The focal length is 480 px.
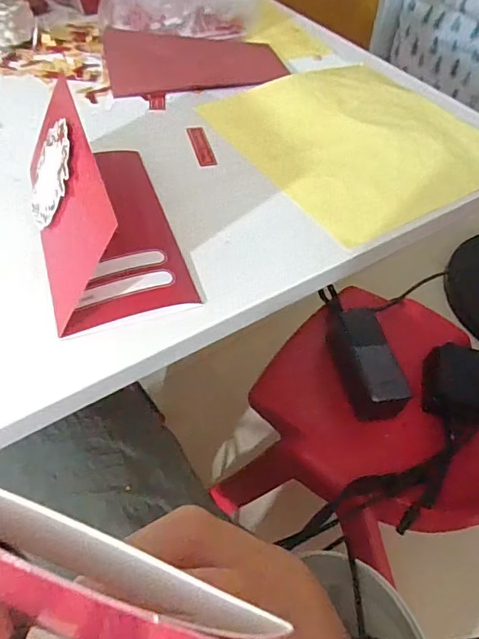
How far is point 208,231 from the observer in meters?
0.34

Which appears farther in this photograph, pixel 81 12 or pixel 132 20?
pixel 81 12

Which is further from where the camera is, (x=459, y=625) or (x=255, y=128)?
(x=459, y=625)

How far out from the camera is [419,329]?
2.108 ft

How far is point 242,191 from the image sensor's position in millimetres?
372

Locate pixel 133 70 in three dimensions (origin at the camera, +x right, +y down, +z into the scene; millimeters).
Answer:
(-104, -244, 471)

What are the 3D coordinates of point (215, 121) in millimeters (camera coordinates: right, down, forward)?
(-22, -182, 440)

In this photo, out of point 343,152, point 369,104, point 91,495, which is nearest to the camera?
point 91,495

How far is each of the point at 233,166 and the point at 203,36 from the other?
0.763 feet

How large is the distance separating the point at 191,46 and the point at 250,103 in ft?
0.39

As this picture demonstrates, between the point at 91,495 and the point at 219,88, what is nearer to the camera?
the point at 91,495

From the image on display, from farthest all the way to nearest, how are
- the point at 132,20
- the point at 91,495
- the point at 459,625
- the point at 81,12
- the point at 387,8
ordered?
1. the point at 387,8
2. the point at 459,625
3. the point at 81,12
4. the point at 132,20
5. the point at 91,495

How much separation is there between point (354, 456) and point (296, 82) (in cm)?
40.0

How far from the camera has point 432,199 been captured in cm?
37.6

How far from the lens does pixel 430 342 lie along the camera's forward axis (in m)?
0.64

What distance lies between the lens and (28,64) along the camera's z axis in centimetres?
48.4

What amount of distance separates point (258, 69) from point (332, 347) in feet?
1.08

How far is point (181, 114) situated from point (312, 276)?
22.6cm

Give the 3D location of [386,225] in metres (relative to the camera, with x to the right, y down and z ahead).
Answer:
(0.109, -0.070, 0.355)

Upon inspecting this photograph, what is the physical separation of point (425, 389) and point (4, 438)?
483mm

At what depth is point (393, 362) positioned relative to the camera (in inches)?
21.90

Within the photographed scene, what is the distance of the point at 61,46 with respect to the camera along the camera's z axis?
504 millimetres

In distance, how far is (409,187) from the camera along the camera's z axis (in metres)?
0.38
